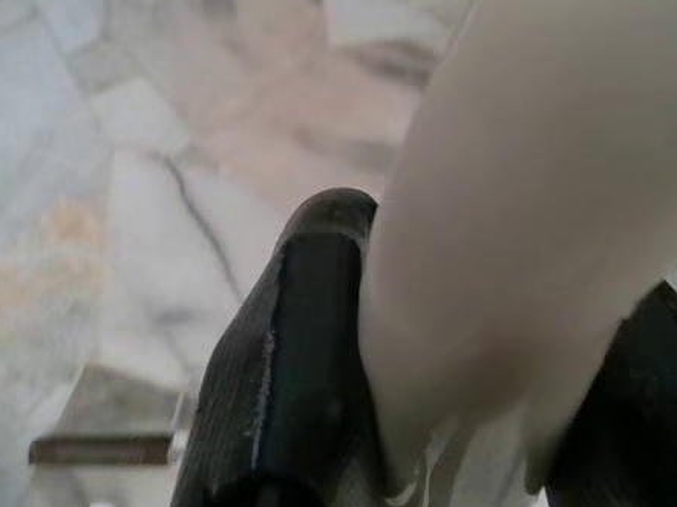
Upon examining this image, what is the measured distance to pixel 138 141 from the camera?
95.0cm

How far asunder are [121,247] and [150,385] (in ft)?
0.666

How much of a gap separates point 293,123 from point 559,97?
91.9cm

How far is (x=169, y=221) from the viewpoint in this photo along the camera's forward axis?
2.922 feet

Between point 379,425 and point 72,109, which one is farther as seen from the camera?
point 72,109

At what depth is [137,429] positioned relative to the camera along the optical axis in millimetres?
768

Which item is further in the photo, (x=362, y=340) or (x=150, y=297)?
(x=150, y=297)

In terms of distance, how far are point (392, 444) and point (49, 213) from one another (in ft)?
3.062

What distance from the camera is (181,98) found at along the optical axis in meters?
0.988

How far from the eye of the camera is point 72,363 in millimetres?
805

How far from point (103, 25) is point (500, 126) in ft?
3.767

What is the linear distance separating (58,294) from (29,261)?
72mm

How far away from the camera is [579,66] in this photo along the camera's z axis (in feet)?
0.228

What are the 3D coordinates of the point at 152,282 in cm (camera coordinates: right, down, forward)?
(-25.4, 3.9, 85.1)

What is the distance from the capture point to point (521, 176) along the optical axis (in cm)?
7.8

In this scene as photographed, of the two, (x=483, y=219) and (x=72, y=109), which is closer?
(x=483, y=219)

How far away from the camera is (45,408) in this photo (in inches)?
30.77

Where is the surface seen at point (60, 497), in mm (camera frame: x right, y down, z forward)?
(-319, 278, 734)

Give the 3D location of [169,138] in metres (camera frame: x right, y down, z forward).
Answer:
(-0.263, -0.179, 0.952)

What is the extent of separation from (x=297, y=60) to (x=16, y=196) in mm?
489

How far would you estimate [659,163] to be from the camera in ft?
0.235
